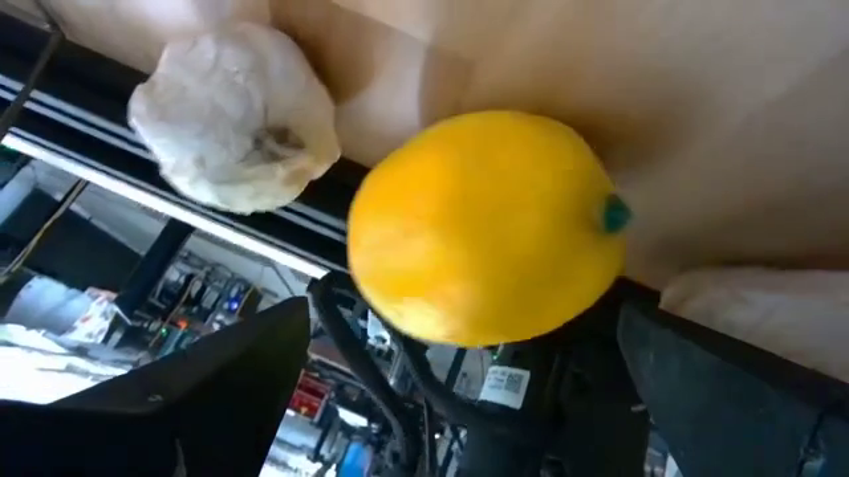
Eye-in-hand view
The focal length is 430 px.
Q1. Left or right of the claw is the whitish garlic bulb at (232, 121)?
A1. Left

Q2. Estimate the straight-line distance from the gripper tips to the yellow lemon at (484, 225). Round it. Spell it out.
A2. Four centimetres

